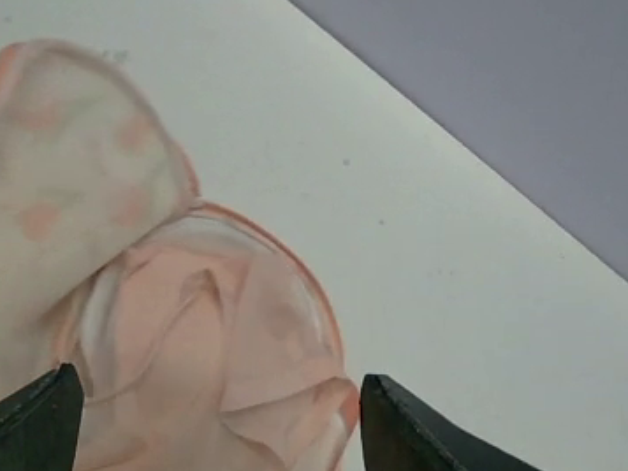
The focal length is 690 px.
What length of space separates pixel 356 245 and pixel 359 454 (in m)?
0.165

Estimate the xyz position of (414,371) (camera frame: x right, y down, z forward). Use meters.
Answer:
(0.077, 0.107, 0.539)

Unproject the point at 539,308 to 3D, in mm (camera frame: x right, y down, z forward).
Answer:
(210, 70, 664)

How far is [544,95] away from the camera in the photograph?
62.6cm

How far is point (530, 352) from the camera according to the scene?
633 mm

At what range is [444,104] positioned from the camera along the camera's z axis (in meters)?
0.661

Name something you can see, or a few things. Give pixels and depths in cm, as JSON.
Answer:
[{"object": "bra", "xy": [213, 405], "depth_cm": 37.3}]

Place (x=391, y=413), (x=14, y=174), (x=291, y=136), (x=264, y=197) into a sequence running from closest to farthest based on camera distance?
1. (x=391, y=413)
2. (x=14, y=174)
3. (x=264, y=197)
4. (x=291, y=136)

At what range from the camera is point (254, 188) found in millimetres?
514

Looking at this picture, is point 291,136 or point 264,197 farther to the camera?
point 291,136

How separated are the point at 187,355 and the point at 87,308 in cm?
6.5

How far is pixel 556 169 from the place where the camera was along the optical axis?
0.685 meters

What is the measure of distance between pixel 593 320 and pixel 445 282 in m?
0.204

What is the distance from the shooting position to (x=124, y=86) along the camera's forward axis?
0.382m

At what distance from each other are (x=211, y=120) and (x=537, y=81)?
286 millimetres

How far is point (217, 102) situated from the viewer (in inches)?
20.69

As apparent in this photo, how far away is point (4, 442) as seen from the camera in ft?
0.320

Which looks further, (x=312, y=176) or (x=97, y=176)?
(x=312, y=176)
